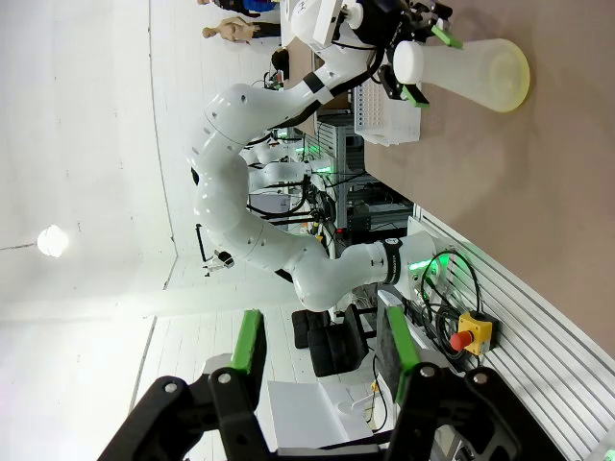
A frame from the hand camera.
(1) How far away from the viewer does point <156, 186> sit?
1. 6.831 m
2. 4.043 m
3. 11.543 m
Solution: 2
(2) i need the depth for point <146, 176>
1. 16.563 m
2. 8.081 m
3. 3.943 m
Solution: 3
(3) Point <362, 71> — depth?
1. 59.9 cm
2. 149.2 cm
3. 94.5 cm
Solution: 1
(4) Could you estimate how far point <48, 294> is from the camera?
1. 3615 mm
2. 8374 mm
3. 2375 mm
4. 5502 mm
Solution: 1
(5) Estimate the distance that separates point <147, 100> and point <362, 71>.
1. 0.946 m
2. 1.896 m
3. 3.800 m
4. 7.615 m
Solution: 3
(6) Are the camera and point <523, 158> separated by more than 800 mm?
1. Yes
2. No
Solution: 2
